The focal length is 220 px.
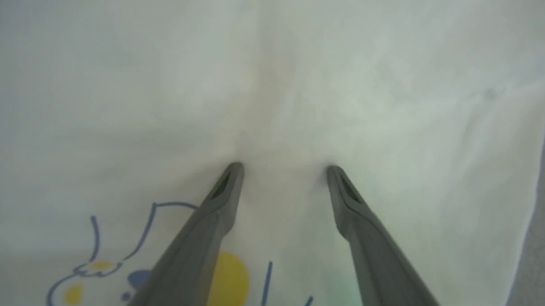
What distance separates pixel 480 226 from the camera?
0.118 meters

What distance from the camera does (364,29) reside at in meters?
0.105

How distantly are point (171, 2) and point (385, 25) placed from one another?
0.332 feet

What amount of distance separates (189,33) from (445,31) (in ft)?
0.408

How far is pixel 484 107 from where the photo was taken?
10.9cm

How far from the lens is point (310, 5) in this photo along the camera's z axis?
101 millimetres

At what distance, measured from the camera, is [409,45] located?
10.6 centimetres

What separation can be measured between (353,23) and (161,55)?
9.3cm

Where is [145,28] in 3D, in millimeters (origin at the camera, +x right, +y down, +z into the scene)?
(-59, -58, 100)

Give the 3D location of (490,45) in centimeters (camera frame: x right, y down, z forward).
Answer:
(11.0, -5.4, 10.4)

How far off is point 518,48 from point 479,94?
31 millimetres

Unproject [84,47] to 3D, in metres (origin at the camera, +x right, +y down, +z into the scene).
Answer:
(-0.087, -0.049, 0.099)

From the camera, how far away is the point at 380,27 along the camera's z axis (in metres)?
0.104

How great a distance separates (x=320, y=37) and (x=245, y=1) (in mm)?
39

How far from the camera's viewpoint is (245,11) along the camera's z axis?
10.1 centimetres

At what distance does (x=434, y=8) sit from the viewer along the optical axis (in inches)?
3.97

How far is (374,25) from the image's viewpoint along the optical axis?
4.10 inches
